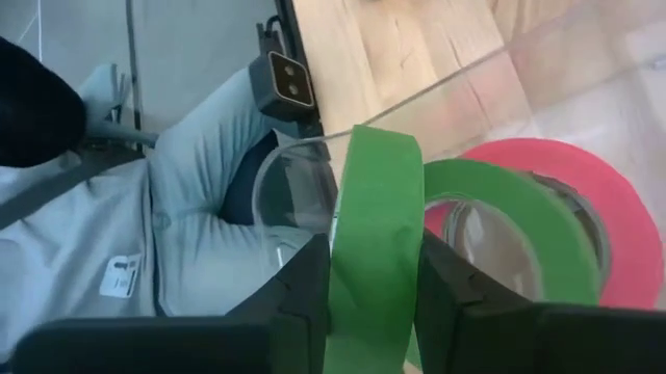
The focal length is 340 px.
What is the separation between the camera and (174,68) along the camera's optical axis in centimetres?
196.2

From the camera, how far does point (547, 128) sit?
0.20 m

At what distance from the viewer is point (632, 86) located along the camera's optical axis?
183mm

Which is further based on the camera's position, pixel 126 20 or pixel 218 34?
pixel 126 20

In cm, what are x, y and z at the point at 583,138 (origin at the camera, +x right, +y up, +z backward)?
(14.7, 2.9, -19.3)

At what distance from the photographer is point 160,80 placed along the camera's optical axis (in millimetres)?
2044

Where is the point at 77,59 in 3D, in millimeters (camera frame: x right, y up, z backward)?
(-2096, 1078, -2782)

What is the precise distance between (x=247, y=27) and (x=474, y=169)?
1.71 m

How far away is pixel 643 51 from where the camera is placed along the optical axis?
7.12 inches

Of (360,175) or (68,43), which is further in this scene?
(68,43)

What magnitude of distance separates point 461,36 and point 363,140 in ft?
0.58

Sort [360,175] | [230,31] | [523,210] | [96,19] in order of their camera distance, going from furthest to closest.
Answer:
[96,19] → [230,31] → [523,210] → [360,175]

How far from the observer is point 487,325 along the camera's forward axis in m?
0.05

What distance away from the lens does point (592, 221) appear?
160mm

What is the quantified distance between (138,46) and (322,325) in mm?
2674

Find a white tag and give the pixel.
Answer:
(123, 274)

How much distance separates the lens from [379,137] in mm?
110

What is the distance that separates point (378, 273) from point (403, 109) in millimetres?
192
